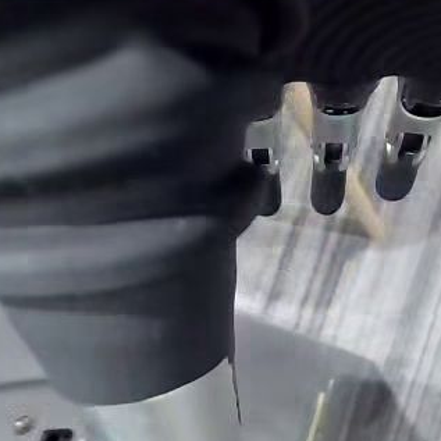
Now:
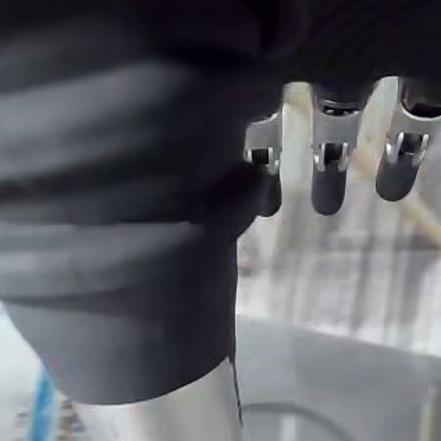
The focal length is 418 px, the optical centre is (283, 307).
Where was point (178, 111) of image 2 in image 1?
on the gripper
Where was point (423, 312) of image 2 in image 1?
[339, 300]
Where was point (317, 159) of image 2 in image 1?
on the gripper
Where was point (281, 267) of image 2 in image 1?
hidden
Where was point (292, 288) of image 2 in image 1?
hidden
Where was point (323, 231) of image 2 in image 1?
hidden
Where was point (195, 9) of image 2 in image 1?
on the gripper
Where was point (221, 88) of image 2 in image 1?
on the gripper
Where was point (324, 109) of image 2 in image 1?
on the gripper
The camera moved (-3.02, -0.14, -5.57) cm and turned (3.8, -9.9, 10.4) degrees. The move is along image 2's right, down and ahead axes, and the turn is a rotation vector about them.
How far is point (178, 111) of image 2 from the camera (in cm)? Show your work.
Same point in image 1: it moves with the camera, so can't triangulate
Depth ≈ 4.5 cm
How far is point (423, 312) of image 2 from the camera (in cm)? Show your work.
Same point in image 1: (339, 300)
Lens distortion: small
With the camera's turn undone = (339, 300) rotated by (-3.8, 9.9, -10.4) degrees = (415, 311)
Shift in x = 415 − 423 = -8 px, too small to triangulate
Depth ≈ 68.7 cm
